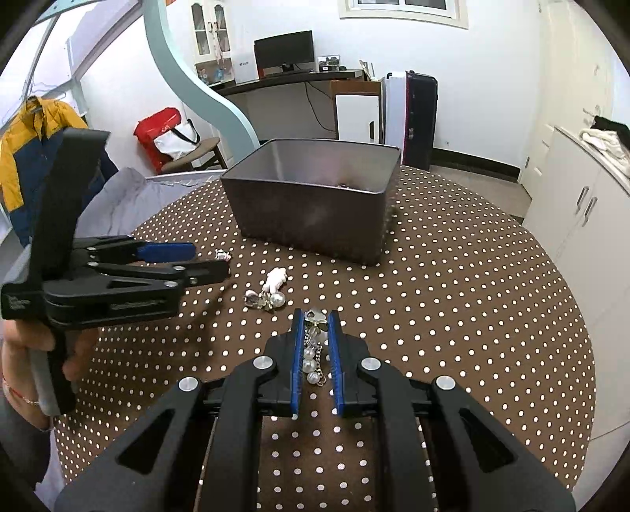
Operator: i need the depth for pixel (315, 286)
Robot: about 185 mm
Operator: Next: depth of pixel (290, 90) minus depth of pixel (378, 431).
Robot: about 1732 mm
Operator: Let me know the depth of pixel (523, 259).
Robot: about 172 mm
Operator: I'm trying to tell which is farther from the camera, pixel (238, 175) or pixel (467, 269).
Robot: pixel (238, 175)
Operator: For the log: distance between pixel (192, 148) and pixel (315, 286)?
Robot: about 1639 mm
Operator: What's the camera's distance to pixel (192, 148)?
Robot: about 1380 mm
